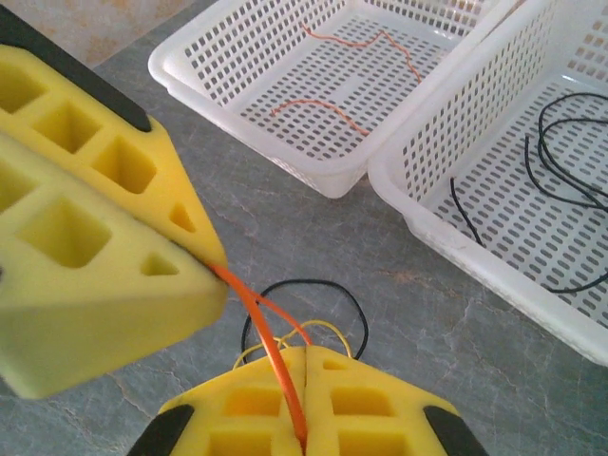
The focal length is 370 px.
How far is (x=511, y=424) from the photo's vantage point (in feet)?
0.918

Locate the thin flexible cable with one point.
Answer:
[275, 356]

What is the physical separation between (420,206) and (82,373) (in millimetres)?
231

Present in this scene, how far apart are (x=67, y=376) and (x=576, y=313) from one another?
0.249 meters

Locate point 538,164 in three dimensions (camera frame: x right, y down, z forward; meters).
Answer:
(0.234, -0.061, 0.374)

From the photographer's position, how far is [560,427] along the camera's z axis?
0.275 metres

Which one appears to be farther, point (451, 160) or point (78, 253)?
point (451, 160)

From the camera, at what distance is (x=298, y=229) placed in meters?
0.381

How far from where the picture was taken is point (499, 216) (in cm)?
35.4

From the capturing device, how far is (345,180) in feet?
1.110

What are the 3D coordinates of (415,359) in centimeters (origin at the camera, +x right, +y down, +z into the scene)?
(9.0, 11.3, 31.0)

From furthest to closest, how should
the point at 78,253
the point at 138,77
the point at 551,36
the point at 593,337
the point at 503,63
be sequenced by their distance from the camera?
the point at 138,77 > the point at 551,36 > the point at 503,63 > the point at 593,337 > the point at 78,253

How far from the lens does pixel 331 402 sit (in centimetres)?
6.6

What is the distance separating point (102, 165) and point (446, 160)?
1.119ft

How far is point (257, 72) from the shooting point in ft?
1.527

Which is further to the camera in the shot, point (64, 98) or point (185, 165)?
point (185, 165)

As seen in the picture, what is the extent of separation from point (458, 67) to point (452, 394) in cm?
26.9

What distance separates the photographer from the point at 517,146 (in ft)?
1.273
